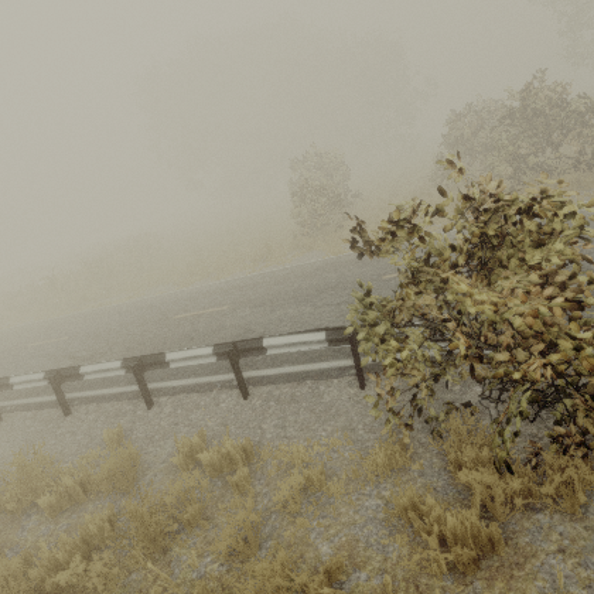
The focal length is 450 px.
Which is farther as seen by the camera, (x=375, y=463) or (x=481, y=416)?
(x=481, y=416)

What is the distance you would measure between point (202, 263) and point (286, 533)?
15542 mm

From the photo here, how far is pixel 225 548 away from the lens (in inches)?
163

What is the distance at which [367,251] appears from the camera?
4887mm

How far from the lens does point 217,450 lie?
5.75 meters

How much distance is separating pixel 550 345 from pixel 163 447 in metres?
5.27

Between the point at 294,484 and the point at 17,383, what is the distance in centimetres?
743

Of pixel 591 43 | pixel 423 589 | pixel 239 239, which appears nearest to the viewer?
pixel 423 589

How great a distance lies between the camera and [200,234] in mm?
33681

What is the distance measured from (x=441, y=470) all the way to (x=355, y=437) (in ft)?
3.80

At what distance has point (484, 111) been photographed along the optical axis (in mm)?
18662

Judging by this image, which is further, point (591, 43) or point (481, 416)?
point (591, 43)

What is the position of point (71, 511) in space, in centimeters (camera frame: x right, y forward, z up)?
(-295, 595, -275)

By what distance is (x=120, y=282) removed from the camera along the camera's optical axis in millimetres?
22738

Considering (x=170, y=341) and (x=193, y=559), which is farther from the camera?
(x=170, y=341)

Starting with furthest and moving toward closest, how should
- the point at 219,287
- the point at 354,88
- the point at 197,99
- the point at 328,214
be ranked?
the point at 197,99, the point at 354,88, the point at 328,214, the point at 219,287

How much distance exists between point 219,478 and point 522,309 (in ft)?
13.4

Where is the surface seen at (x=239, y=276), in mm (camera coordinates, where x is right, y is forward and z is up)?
(-2141, 16445, 818)

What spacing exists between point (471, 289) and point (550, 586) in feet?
7.19
